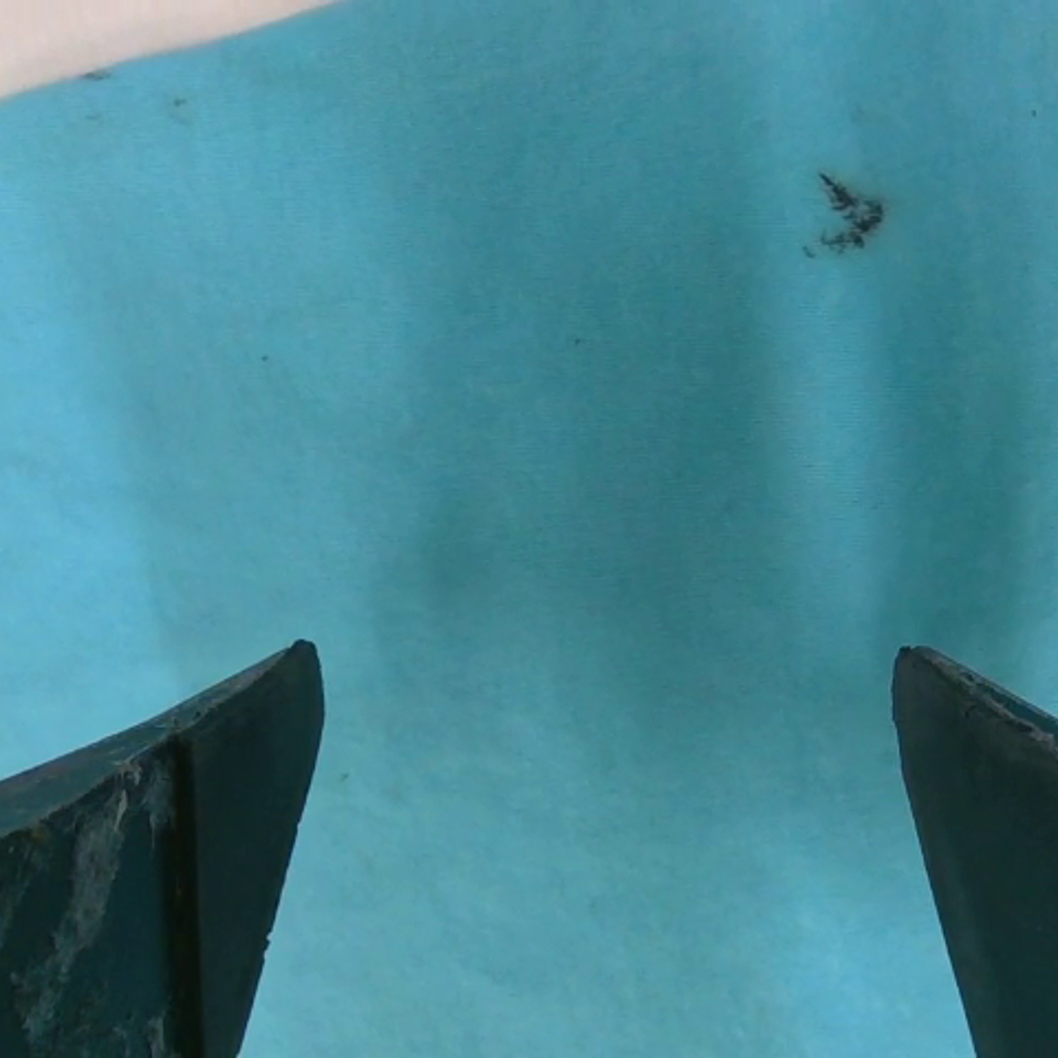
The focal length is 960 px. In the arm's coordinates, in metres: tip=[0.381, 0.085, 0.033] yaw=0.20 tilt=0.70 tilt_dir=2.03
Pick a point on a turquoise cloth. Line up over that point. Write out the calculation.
Turquoise cloth: pixel (620, 358)
Spot straight below the gripper: (626, 637)
Offset right in the picture ≈ -0.001 m
Offset up in the picture ≈ 0.047 m
Picture right, in the arm's axes = (cos(yaw), sin(yaw)) = (cos(0.20), sin(0.20)) = (0.980, 0.199)
Picture up, in the arm's axes = (-sin(yaw), cos(yaw)) = (-0.199, 0.980)
Move = offset right × picture right + offset up × picture up = -0.001 × (0.980, 0.199) + 0.047 × (-0.199, 0.980) = (-0.010, 0.046) m
Target = tip + move = (0.381, 0.085) + (-0.010, 0.046) = (0.371, 0.131) m
Distance to move = √((-0.010)² + 0.046²) = 0.047 m
Lined up already (within 0.02 m)? 0.047 ≥ 0.02, so no
